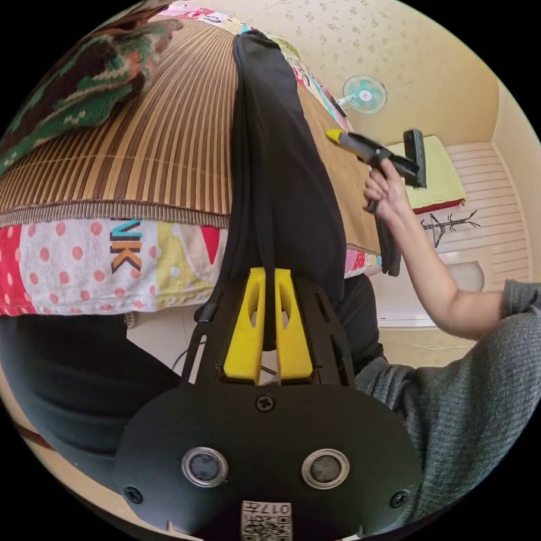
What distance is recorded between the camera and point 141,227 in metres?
0.10

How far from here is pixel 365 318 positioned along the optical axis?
1.632 ft

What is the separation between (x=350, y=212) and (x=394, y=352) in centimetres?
125.3

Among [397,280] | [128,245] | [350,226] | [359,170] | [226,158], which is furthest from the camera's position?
[397,280]

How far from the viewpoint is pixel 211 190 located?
0.15m

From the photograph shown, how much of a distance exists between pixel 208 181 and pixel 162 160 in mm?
51

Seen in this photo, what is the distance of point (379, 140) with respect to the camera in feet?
5.34

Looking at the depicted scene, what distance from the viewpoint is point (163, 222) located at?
11.5 cm

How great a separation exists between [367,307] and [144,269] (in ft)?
2.03

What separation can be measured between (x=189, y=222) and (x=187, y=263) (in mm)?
35

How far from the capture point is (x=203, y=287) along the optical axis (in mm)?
161

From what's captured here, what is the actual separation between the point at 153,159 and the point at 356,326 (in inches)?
23.38

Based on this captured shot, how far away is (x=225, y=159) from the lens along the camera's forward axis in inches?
6.43

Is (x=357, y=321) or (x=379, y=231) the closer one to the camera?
(x=357, y=321)

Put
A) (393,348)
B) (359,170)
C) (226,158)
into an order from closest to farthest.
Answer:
1. (226,158)
2. (359,170)
3. (393,348)

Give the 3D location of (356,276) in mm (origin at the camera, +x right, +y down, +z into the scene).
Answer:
(317, 22, 570)

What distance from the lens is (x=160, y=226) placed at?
113mm

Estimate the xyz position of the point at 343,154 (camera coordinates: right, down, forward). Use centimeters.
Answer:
(34.2, -54.8, 63.2)

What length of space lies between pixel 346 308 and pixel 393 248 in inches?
23.06

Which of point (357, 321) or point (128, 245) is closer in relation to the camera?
point (128, 245)

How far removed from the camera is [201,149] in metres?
0.14

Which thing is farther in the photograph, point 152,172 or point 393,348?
point 393,348

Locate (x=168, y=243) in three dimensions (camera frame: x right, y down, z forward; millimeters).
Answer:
(-83, -22, 120)
